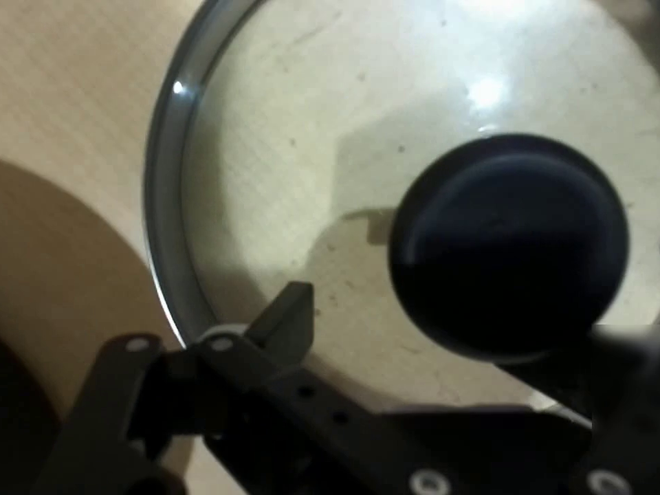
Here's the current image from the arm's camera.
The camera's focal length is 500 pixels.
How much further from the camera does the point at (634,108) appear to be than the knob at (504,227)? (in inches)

My estimate is 2.8 in.

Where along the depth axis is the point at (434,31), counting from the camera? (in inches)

The depth is 7.4 in.

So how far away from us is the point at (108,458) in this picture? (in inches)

Estimated at 3.2 in.

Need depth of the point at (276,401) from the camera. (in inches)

Somewhere near 3.7 in.

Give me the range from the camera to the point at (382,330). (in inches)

The point at (382,330) sits about 8.4 in away.

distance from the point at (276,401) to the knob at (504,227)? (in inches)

2.7 in

